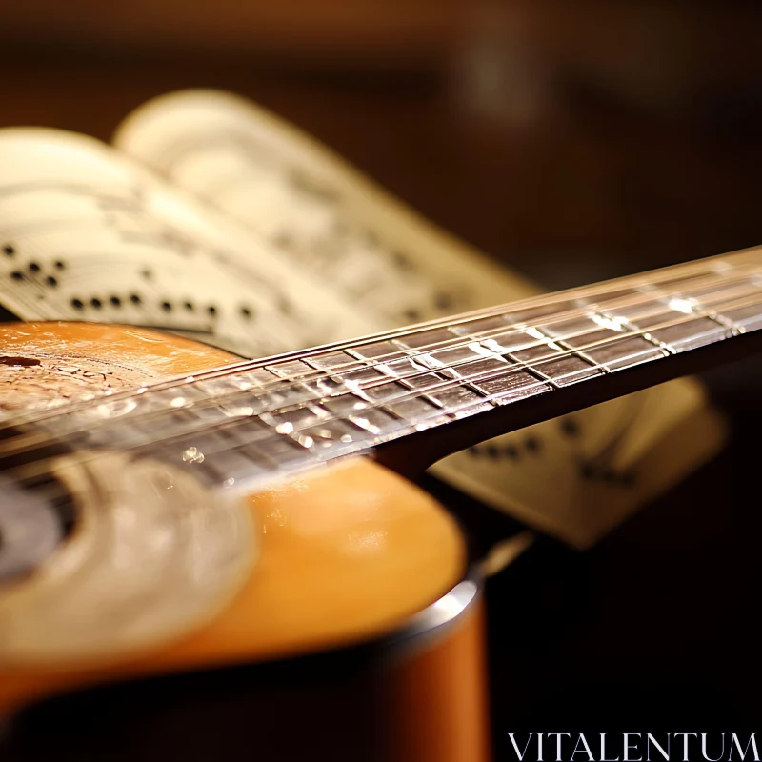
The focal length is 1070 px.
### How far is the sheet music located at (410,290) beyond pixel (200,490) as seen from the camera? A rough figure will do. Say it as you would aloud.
twenty centimetres

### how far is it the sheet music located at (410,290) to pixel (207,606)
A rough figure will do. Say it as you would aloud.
twenty-four centimetres

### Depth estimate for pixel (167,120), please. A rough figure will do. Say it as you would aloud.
fifty-one centimetres

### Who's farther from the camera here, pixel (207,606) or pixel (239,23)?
pixel (239,23)

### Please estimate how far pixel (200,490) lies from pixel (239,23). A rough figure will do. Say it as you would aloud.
forty-three centimetres

